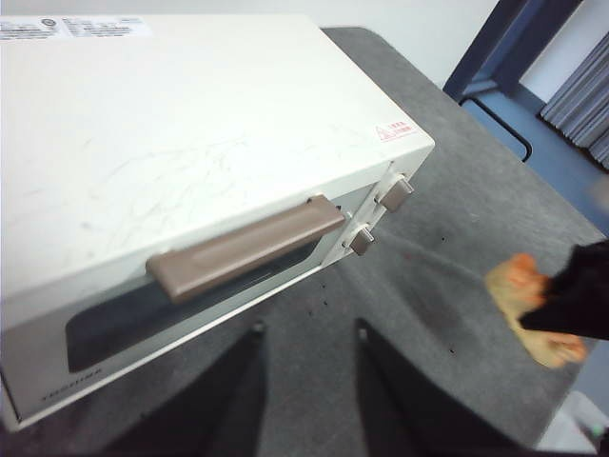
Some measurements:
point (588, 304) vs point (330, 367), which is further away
Point (330, 367)

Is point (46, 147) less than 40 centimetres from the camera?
Yes

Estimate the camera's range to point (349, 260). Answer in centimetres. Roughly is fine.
Around 55 centimetres

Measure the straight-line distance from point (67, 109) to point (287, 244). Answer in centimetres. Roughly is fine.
Around 15 centimetres

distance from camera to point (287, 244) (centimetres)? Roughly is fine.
Around 27 centimetres

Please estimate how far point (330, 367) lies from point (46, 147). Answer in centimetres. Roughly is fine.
Around 32 centimetres

